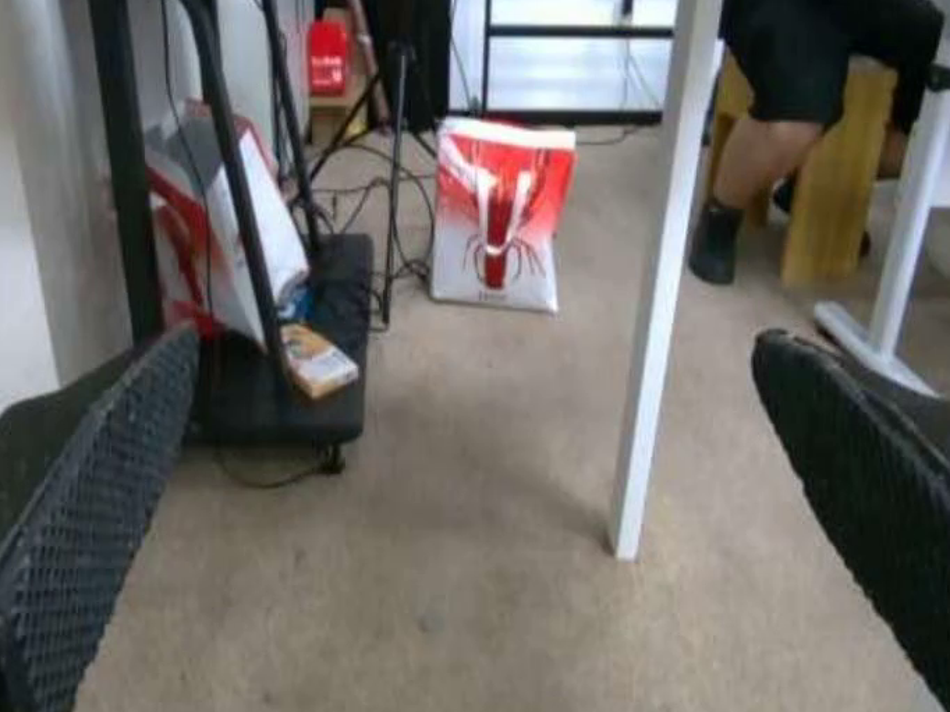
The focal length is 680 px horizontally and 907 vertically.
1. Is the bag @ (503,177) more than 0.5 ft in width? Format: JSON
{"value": true}
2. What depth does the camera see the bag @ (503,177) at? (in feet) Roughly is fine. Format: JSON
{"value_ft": 5}
